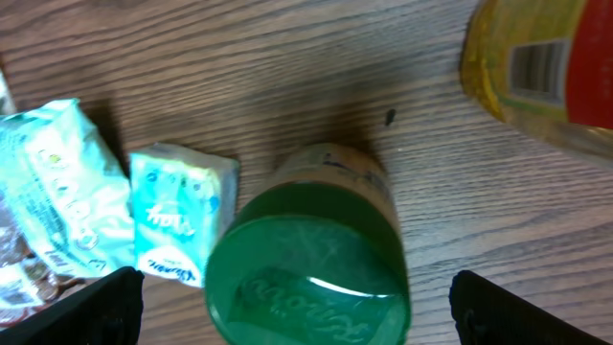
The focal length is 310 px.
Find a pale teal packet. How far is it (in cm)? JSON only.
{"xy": [184, 178], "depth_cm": 15.6}
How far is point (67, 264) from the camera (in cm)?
19.3
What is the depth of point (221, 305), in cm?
9.9
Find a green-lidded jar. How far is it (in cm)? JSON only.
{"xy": [307, 283], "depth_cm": 9.0}
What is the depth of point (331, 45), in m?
0.148
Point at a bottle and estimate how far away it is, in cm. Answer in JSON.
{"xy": [537, 62], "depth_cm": 8.4}
